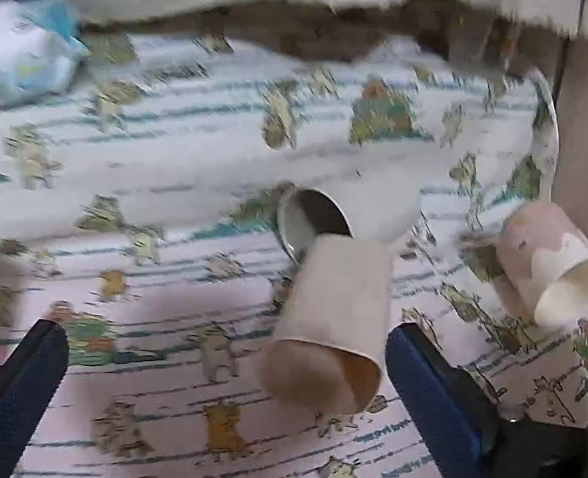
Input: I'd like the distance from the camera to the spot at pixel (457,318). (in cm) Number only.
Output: 31
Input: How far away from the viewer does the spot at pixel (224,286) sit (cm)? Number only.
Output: 32
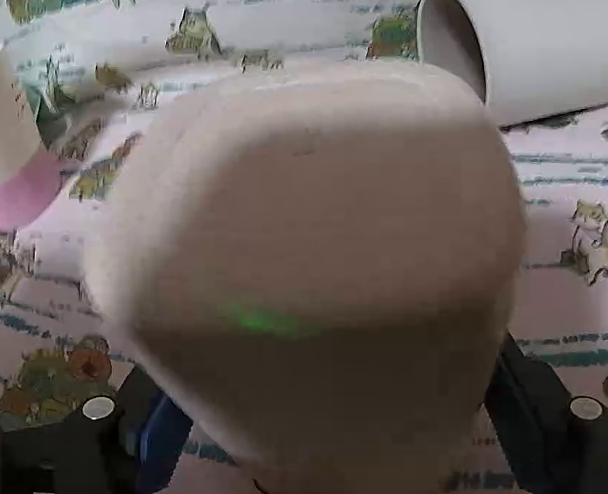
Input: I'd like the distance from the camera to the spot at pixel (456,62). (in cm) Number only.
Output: 24
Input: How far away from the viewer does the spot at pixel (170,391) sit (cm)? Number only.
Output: 7
